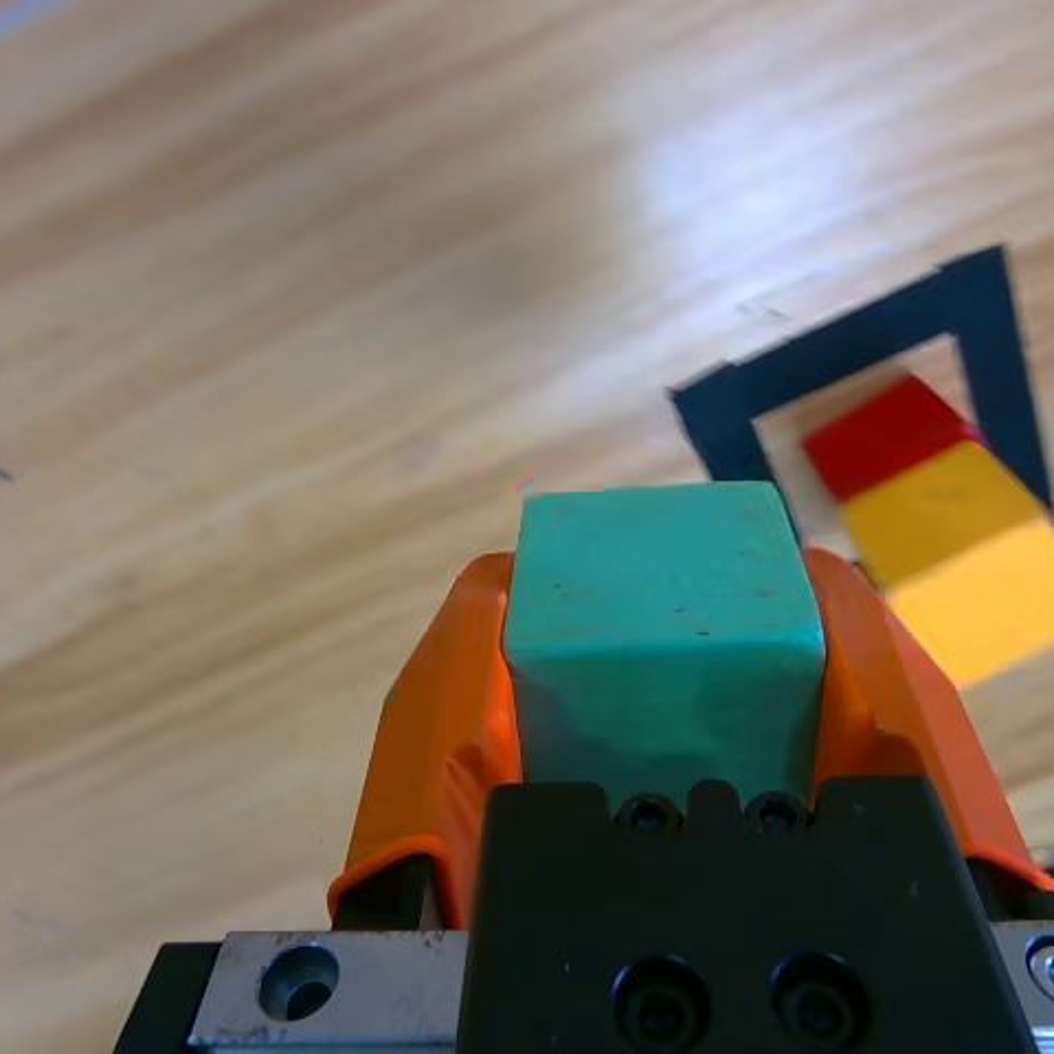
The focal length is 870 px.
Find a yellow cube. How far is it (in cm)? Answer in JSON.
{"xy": [958, 543], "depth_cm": 19.9}
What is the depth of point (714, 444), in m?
0.265
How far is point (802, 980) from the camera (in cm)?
6.5
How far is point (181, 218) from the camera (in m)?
0.222
